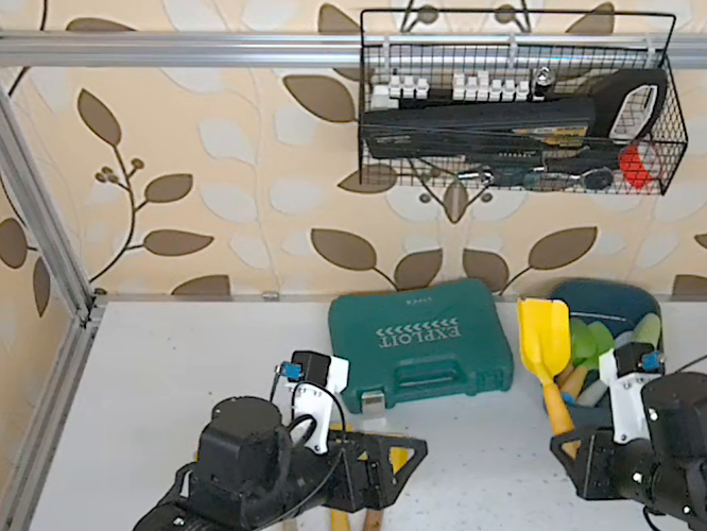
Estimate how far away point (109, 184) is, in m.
1.106
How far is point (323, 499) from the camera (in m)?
0.706
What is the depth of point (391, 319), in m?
1.138
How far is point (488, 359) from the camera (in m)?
1.089
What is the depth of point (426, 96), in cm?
86.1
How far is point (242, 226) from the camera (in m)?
1.163
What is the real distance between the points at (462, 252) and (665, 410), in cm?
63.3
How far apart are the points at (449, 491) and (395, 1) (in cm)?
59.8
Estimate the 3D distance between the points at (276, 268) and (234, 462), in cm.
67.3
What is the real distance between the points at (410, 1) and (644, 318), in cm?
54.6
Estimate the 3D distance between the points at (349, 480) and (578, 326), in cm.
61.5
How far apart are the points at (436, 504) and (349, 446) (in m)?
0.340
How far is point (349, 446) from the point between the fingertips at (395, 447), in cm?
10.7
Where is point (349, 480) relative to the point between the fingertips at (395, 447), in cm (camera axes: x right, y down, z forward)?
-3.9, 2.0, -10.1
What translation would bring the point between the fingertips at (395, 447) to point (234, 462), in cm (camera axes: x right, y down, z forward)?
-12.2, -0.6, -18.9
